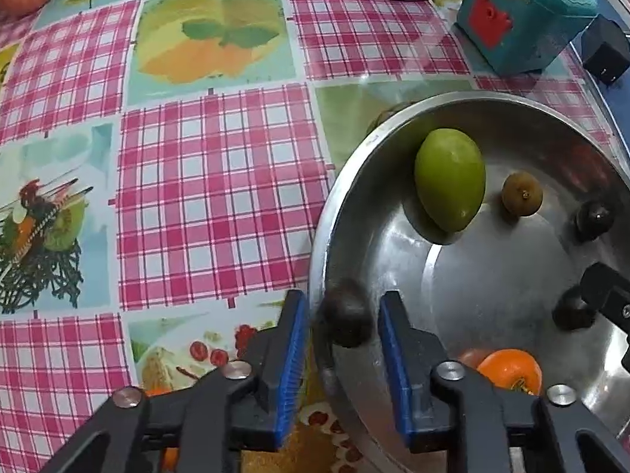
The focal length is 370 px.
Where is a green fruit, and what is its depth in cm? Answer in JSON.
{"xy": [450, 167], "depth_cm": 17.5}
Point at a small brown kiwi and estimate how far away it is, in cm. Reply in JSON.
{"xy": [523, 194], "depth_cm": 19.1}
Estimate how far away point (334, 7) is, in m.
0.255
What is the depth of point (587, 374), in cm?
17.5
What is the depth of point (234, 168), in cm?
19.7
